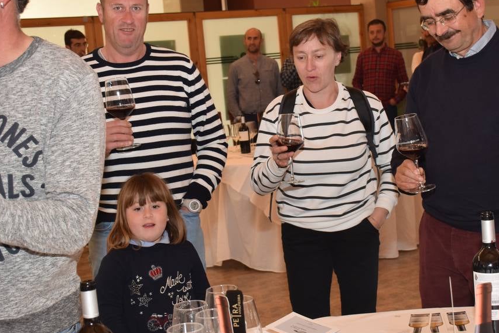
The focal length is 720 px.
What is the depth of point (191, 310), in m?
1.542
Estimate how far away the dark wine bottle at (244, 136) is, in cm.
604.9
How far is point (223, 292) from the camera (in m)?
1.615
